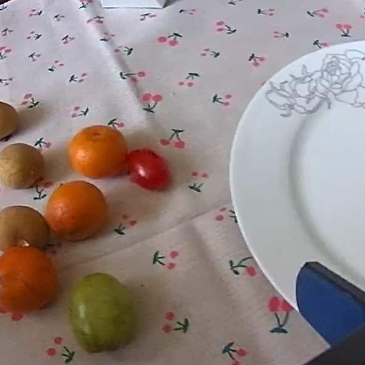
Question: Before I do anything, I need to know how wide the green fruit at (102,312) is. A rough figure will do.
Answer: 0.03 metres

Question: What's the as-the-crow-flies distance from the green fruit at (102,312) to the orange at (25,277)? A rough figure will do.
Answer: 0.04 metres

